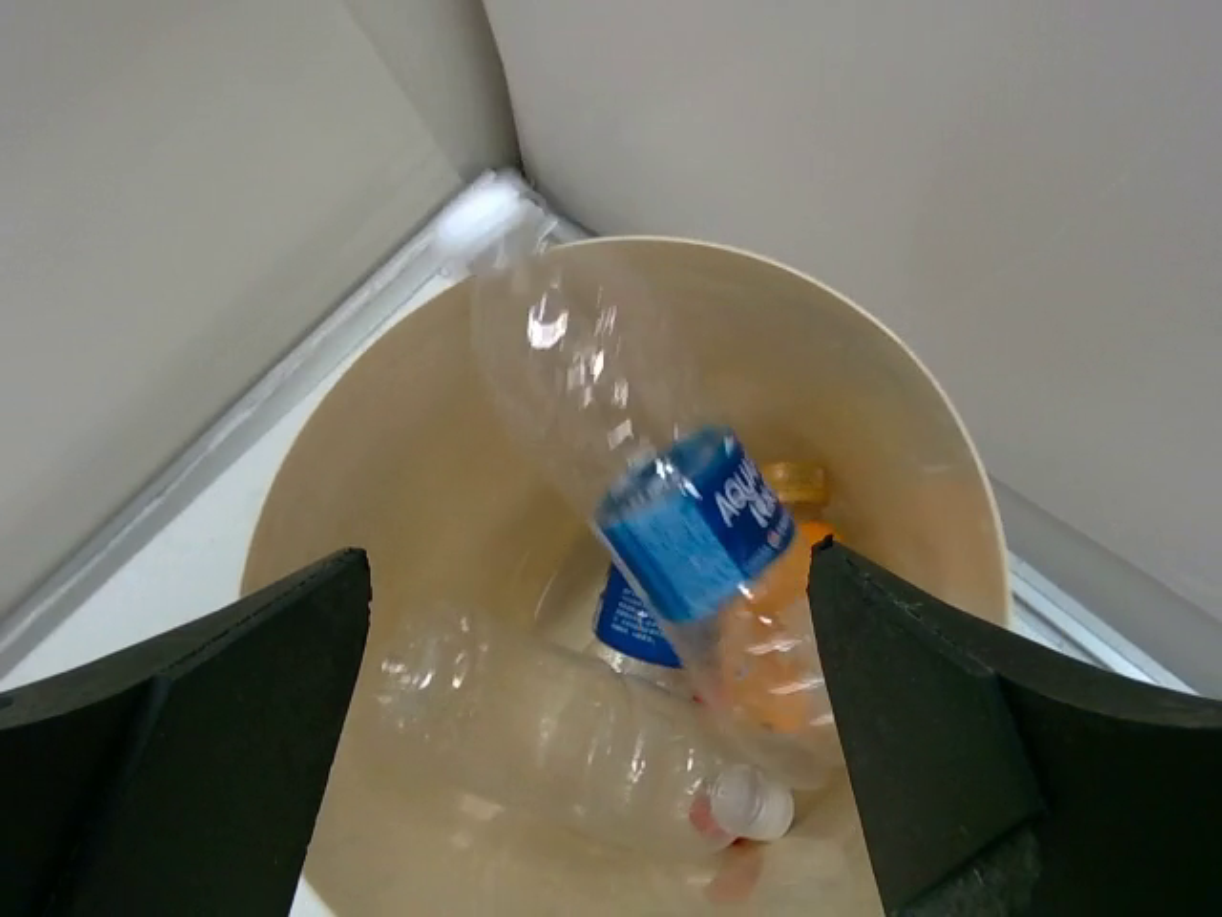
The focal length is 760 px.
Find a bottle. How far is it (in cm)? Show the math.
Location: (575, 744)
Edges: (382, 664), (784, 830)
Span in the image = √((784 − 382)² + (830 − 664)²) = 435 px
Real span ≈ 18.0 cm
Depth = focal length × real span / span in the image = 760 × 18.0 / 435 = 31.4 cm
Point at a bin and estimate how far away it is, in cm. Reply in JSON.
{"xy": [401, 469], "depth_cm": 29.7}
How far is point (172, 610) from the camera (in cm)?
52.2
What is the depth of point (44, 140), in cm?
39.5
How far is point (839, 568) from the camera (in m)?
0.128
